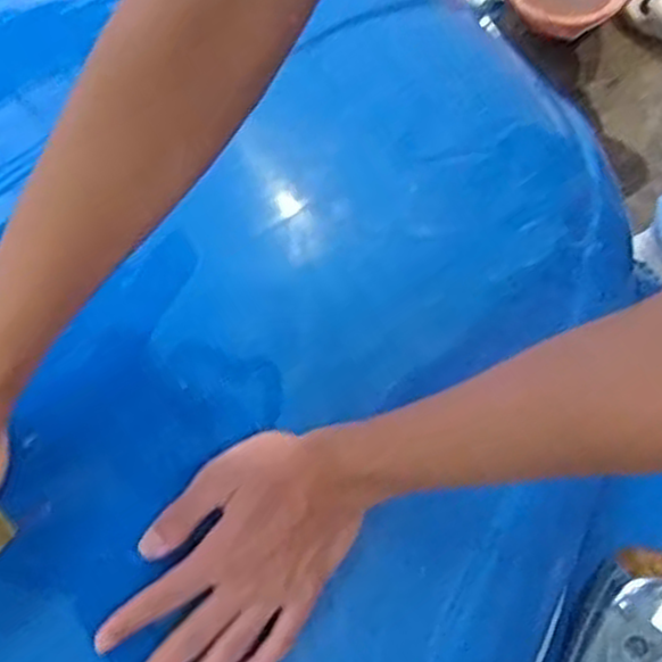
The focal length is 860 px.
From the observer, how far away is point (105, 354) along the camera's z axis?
54.7 centimetres

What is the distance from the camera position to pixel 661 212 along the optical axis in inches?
50.41

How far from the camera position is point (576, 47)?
4.541ft

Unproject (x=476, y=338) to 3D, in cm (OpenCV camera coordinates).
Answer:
(10.5, 0.5, 61.9)

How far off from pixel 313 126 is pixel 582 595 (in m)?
0.401

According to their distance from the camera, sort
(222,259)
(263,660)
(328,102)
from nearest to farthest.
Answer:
(263,660) < (222,259) < (328,102)

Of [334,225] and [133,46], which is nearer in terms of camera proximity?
[133,46]

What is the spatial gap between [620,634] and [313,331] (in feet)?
1.003

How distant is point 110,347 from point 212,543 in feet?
0.458

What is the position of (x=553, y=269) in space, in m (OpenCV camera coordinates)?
(0.177, -0.050, 0.677)

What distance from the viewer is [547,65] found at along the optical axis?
138.8 cm

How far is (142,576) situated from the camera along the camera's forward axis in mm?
511

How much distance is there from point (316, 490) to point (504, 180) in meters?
0.321

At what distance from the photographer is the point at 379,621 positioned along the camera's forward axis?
545 mm

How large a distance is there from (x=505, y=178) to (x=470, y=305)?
0.424 ft

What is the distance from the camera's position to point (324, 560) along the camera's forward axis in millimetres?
518

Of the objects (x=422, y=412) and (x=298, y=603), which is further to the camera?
(x=298, y=603)

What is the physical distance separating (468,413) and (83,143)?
225 mm

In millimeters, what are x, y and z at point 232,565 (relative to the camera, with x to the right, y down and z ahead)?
(-57, 136, 505)

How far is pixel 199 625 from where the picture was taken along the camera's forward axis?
501 mm

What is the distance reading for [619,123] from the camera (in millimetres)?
1402

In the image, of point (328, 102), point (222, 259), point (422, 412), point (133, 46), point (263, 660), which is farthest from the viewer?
point (328, 102)

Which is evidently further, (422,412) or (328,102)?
(328,102)
